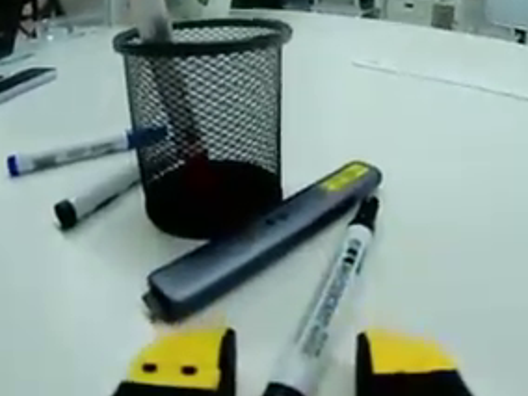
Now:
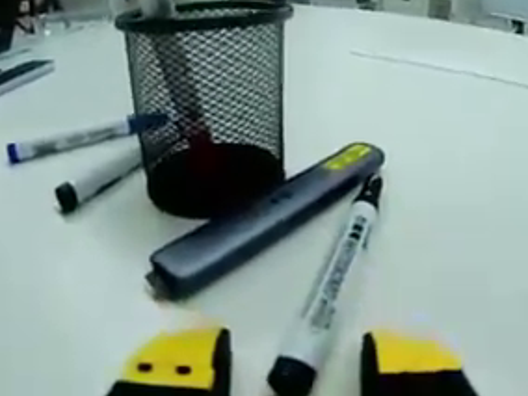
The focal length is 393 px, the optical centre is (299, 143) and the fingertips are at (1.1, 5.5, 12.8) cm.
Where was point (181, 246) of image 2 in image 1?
[179, 267]
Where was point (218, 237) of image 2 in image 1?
[215, 258]
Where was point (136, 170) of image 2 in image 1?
[135, 186]
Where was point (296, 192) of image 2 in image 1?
[293, 213]
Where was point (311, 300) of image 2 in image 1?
[304, 326]
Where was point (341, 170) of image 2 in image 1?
[337, 190]
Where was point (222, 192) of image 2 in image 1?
[218, 212]
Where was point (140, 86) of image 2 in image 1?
[138, 105]
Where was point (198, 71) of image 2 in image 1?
[195, 95]
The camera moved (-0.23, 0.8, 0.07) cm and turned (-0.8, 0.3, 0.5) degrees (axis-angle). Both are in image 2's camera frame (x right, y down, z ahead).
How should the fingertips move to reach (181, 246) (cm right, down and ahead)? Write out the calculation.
In image 1: (179, 267)
Lens distortion: too large to triangulate
Estimated depth: about 15.2 cm
Right of the camera: about -4.9 cm
Down from the camera: about 4.2 cm
Offset = (right, down, depth) - fingertips = (-4.9, 4.2, 15.2) - (1.1, 5.5, 12.8) = (-6.0, -1.3, 2.4) cm
Between the fingers? no
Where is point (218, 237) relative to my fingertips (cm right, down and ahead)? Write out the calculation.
In image 1: (215, 258)
Lens distortion: too large to triangulate
Estimated depth: about 15.8 cm
Right of the camera: about -3.4 cm
Down from the camera: about 3.9 cm
Offset = (right, down, depth) - fingertips = (-3.4, 3.9, 15.8) - (1.1, 5.5, 12.8) = (-4.5, -1.6, 3.0) cm
Between the fingers? no
